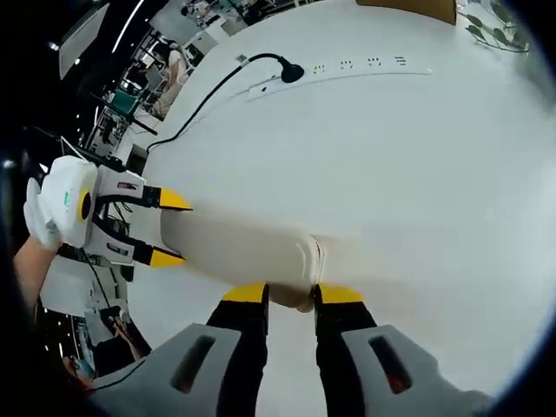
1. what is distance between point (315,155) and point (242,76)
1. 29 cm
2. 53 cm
1.
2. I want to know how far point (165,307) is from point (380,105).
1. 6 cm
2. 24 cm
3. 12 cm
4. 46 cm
4.
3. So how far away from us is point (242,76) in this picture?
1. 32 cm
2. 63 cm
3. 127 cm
1.
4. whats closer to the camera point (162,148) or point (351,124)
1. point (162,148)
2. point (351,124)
2.
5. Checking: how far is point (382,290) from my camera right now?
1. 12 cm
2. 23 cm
1.
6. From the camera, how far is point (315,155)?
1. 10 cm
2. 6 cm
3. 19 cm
3.
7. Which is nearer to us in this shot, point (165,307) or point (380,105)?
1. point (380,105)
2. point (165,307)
1.
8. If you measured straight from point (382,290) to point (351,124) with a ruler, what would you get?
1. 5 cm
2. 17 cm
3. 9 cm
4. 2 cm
2.
